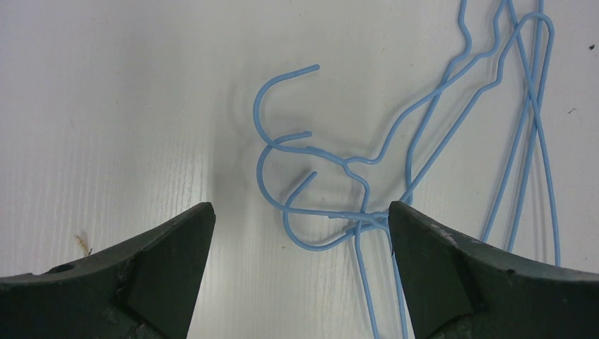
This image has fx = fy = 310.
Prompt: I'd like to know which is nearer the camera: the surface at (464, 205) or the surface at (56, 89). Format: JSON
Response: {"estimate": "surface at (56, 89)"}

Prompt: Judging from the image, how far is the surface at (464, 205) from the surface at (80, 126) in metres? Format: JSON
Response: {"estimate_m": 0.297}

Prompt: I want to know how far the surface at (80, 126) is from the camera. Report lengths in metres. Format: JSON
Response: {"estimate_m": 0.204}

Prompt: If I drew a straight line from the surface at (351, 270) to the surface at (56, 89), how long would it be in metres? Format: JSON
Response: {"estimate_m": 0.245}

